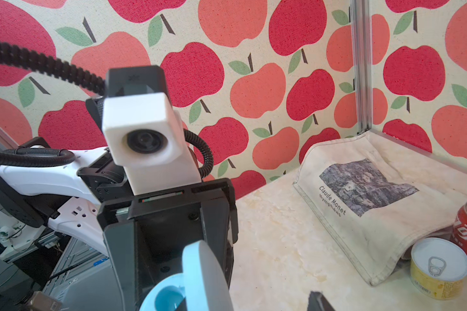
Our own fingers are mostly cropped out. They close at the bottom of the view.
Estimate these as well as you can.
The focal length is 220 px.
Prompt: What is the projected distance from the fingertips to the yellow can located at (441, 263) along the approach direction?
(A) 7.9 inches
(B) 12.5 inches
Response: (A) 7.9 inches

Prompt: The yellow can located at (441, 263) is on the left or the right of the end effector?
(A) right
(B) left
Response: (A) right

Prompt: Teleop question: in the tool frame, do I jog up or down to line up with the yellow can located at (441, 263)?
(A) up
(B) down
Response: (B) down

